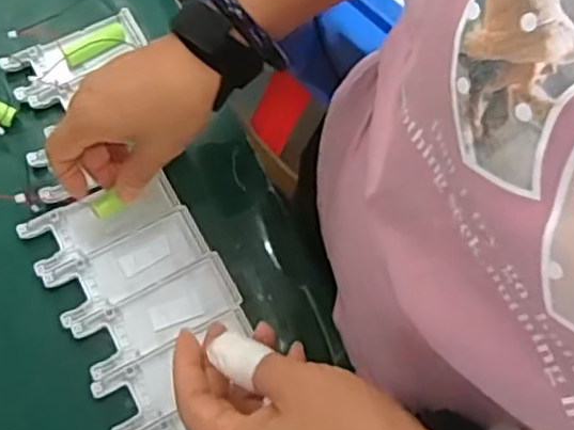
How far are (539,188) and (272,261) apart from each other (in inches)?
11.53

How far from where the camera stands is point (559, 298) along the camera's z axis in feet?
0.701

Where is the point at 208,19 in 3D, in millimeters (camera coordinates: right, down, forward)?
(-43, -106, 363)

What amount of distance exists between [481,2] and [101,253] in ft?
1.076

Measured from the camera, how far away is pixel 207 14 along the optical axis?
0.363 meters

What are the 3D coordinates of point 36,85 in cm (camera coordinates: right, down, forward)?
(-18.6, -9.6, 49.3)

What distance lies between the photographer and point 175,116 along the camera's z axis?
389 millimetres

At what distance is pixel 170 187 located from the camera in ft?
1.569

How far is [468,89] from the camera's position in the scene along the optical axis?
0.219m

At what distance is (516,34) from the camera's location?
0.664 feet

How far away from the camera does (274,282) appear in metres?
0.481

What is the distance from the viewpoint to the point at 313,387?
0.322 m

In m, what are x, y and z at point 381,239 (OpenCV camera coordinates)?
(0.042, 0.010, 0.323)

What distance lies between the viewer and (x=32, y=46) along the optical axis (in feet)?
1.645
